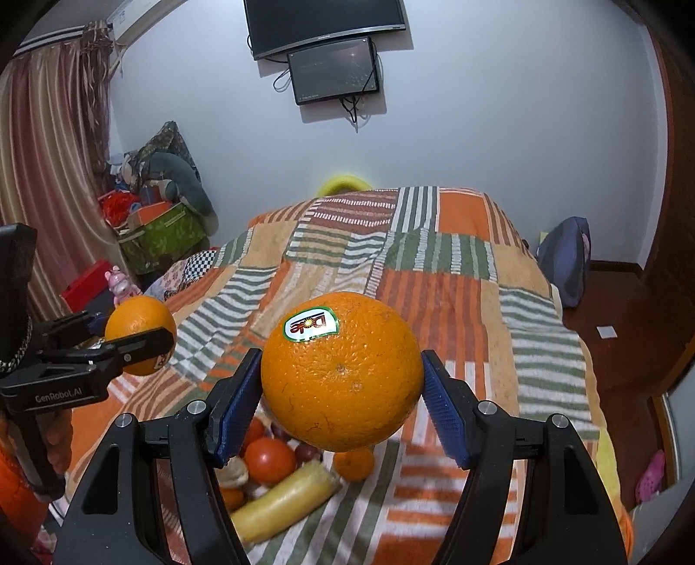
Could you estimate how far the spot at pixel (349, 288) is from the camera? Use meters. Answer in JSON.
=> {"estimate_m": 0.430}
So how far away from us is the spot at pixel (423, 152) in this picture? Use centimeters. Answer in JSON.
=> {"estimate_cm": 110.8}
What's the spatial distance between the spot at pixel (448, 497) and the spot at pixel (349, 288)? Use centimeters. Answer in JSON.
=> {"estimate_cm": 32.9}
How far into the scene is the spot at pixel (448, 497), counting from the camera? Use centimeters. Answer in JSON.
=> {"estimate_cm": 16.5}
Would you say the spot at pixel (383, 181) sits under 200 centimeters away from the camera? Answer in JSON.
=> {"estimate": true}
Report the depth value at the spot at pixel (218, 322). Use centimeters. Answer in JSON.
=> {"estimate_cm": 45.4}
